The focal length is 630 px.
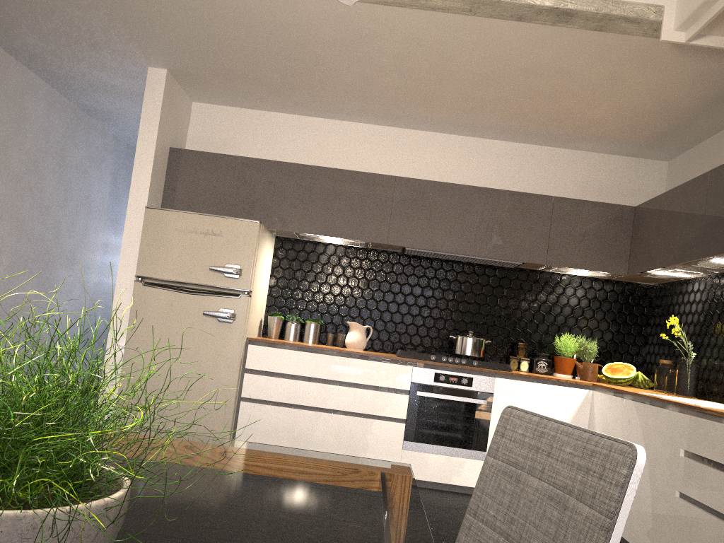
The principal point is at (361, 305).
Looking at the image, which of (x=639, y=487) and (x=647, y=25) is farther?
(x=639, y=487)

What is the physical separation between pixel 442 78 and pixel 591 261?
5.81ft

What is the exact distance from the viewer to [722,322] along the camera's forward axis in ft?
12.9

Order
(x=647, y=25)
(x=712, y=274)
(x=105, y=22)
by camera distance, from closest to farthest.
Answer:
(x=647, y=25)
(x=105, y=22)
(x=712, y=274)

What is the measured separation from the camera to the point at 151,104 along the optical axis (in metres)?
4.51

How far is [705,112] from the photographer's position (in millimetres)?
4035

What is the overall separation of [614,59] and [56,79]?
13.8 feet

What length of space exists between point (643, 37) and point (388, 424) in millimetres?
2815

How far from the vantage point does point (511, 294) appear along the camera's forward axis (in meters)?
5.03

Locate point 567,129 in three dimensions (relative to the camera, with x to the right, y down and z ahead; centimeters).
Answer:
(153, -131, 466)

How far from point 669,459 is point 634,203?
2549 millimetres

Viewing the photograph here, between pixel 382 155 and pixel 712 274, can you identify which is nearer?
pixel 712 274

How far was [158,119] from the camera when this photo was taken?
4511mm

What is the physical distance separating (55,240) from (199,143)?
168 cm

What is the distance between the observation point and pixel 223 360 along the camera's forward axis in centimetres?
435

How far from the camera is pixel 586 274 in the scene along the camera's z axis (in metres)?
4.89

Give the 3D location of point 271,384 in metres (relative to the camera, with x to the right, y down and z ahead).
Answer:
(-0.64, 0.56, 4.44)

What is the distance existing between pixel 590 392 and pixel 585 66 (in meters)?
2.16

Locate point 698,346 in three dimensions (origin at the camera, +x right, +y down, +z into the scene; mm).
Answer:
(2256, 274, 4202)

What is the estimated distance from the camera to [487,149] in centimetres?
510

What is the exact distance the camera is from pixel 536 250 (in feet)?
15.4

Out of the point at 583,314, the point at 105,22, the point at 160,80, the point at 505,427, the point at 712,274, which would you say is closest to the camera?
the point at 505,427
